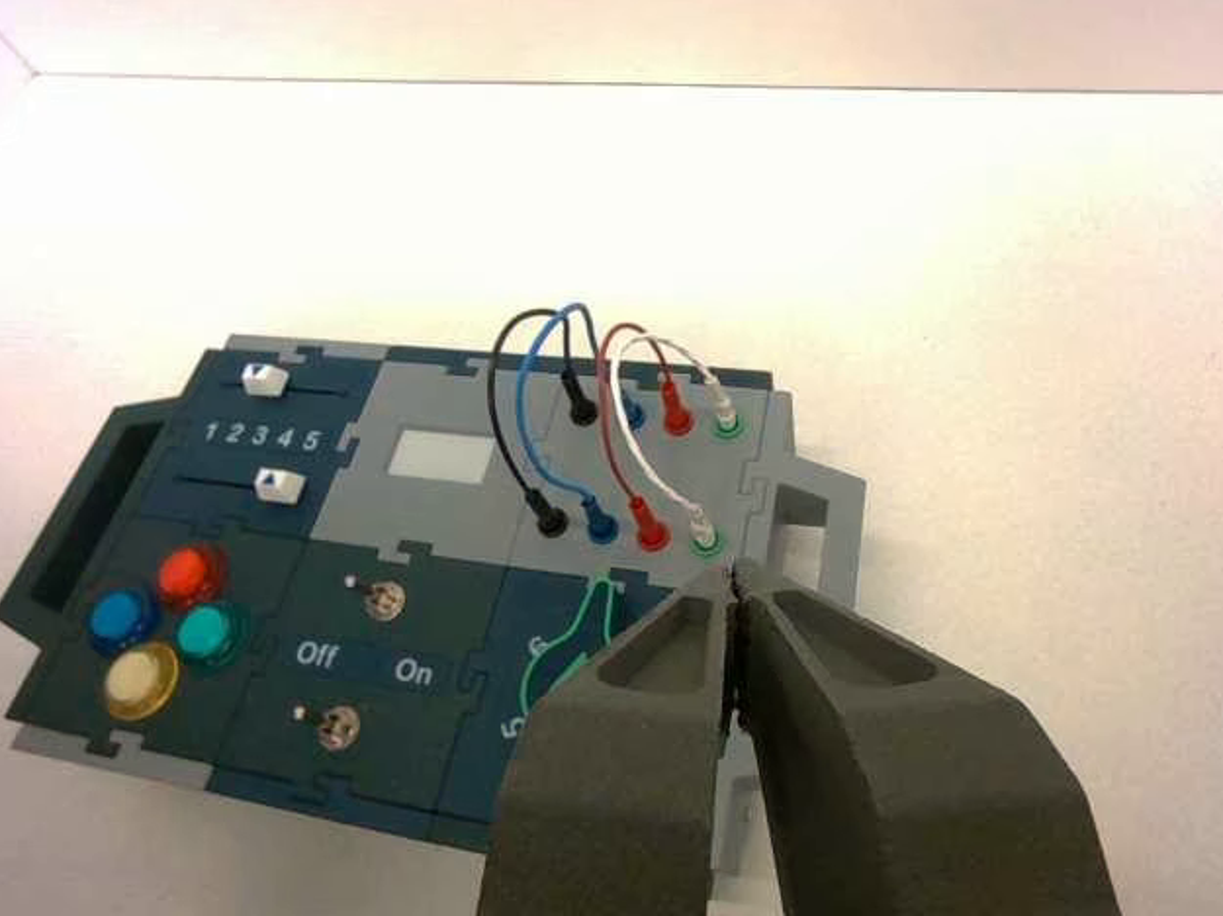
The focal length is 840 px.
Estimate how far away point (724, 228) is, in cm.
55.1
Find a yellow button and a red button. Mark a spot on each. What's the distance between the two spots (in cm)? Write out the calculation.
Yellow button: pixel (143, 672), depth ≈ 35.0 cm
Red button: pixel (196, 568), depth ≈ 37.0 cm
Gap across the image ≈ 4.3 cm
Depth gap = 37.0 - 35.0 = 2.0 cm
Total distance = sqrt(gap across the image^2 + depth gap^2) = sqrt(4.3^2 + 2.0^2) = 4.7 cm
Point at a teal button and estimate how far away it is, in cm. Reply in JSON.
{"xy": [208, 633], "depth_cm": 35.3}
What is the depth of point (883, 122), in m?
0.58
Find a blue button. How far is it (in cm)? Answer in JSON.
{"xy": [126, 611], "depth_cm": 36.5}
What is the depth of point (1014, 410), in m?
0.45
